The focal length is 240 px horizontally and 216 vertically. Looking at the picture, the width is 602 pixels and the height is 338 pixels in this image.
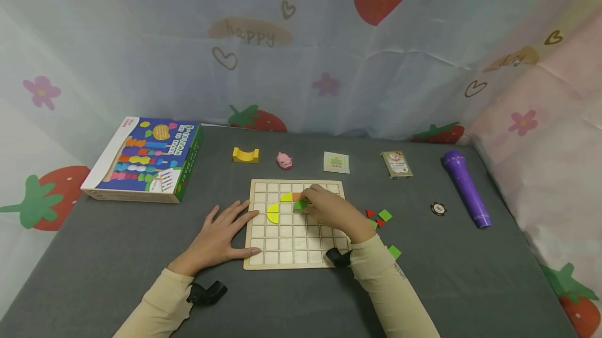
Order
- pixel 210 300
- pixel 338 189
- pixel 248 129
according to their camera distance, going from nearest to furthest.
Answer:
pixel 210 300 → pixel 338 189 → pixel 248 129

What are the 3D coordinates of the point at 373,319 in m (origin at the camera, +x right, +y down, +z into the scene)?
(0.126, 0.306, 0.441)

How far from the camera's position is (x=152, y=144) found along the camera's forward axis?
0.544 meters

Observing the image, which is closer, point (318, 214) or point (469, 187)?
point (318, 214)

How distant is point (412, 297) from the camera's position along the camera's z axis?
37.6 centimetres

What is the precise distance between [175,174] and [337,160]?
15.35 inches

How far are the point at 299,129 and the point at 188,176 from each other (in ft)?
1.113

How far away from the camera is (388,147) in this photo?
2.410ft

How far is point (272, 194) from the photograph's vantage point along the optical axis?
1.853 feet

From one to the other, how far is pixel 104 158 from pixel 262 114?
36.6 cm

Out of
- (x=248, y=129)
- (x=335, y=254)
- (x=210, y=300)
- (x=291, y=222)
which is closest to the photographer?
(x=210, y=300)

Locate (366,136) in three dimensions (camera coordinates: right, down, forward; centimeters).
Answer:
(19.4, -11.1, 75.0)

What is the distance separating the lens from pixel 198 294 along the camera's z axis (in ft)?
1.302

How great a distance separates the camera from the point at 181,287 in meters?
0.378

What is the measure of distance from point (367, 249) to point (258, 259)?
0.709ft

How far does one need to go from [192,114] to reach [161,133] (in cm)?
11.8

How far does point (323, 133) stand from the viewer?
29.03 inches

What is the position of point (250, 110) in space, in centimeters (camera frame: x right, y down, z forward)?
(-14.3, -17.2, 64.0)

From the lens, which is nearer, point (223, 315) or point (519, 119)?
point (223, 315)

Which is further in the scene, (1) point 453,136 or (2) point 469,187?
(1) point 453,136

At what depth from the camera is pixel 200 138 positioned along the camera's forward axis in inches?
24.24

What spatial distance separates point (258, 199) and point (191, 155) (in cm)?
19.8

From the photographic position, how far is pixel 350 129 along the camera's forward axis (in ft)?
2.378
